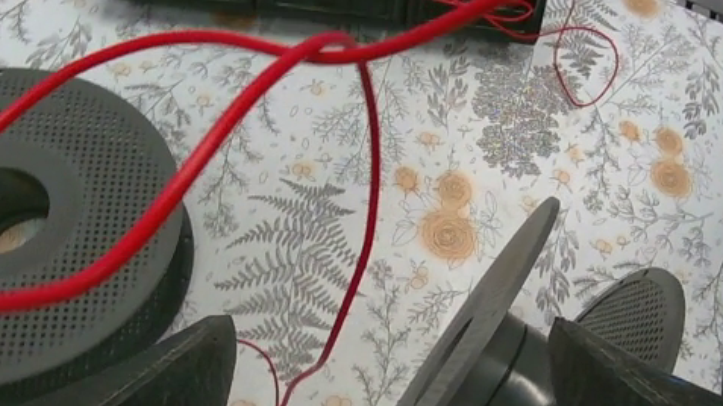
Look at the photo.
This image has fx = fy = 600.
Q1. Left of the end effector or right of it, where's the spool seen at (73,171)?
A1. Left

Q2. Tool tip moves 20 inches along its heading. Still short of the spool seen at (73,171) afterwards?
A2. No

